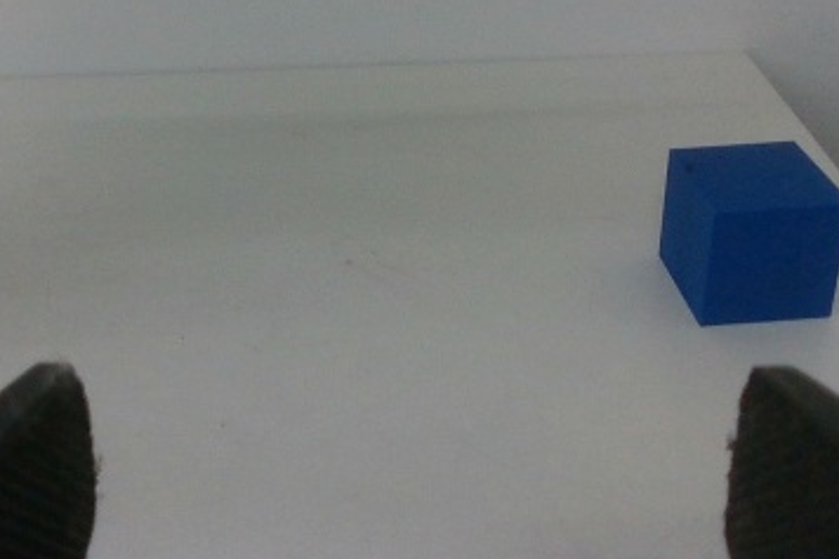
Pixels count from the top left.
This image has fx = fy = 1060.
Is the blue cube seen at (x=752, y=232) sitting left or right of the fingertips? Should be right.
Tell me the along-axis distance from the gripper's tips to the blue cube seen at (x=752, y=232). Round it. Something like 25 cm.
